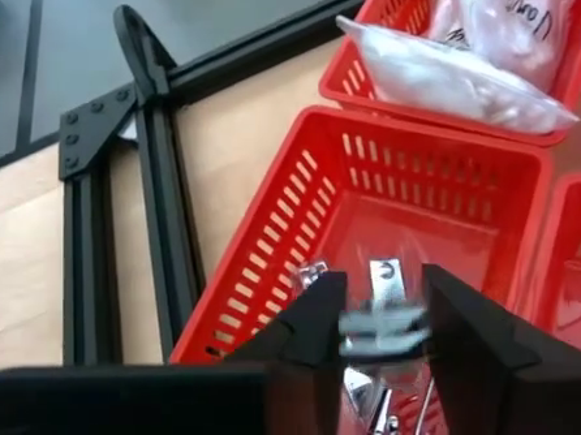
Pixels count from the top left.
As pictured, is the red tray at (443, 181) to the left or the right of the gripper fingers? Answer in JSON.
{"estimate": "right"}
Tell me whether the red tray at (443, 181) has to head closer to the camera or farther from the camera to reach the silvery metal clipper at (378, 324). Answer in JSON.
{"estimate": "closer"}
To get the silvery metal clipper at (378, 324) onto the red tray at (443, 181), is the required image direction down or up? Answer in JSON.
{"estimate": "up"}
